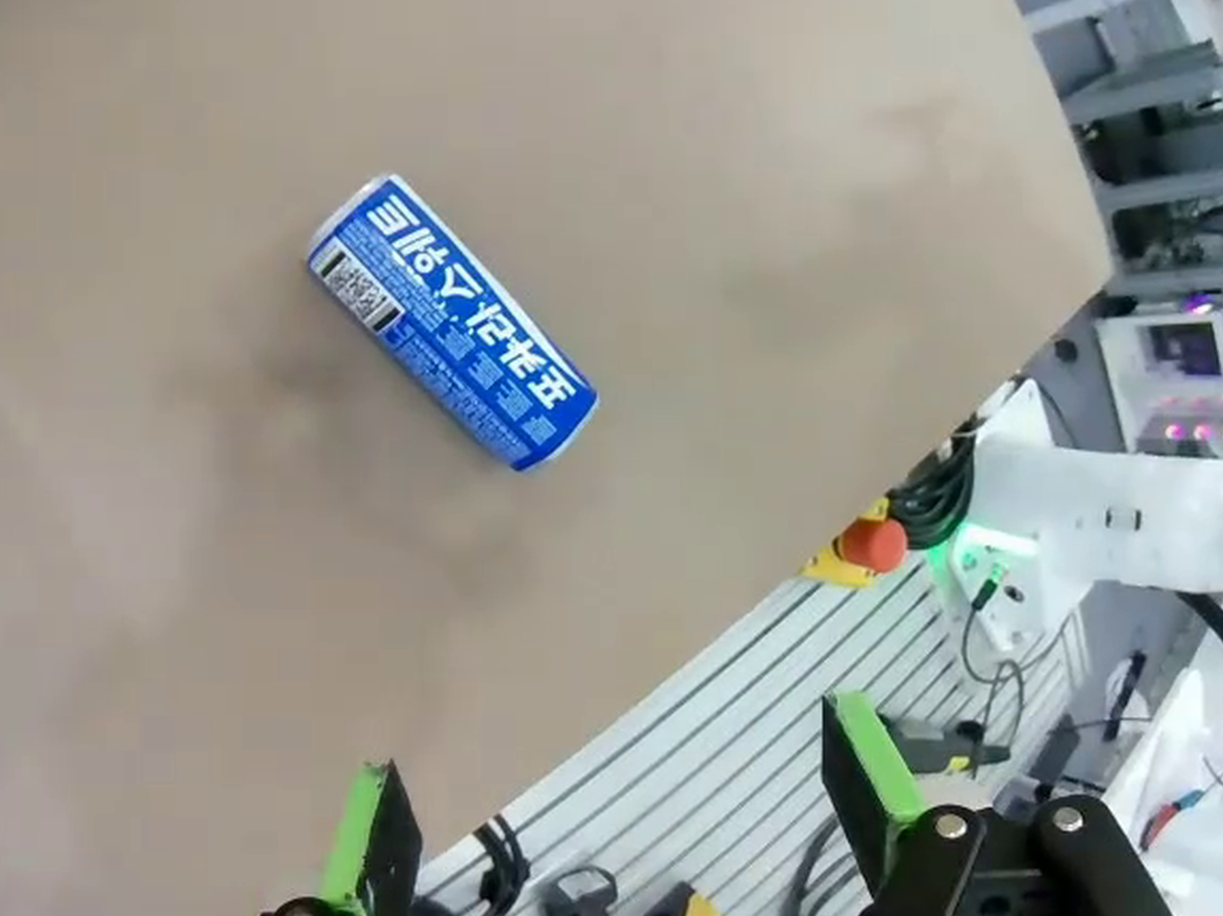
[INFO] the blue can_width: 5.3 cm
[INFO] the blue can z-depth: 29.7 cm
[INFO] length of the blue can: 14.2 cm
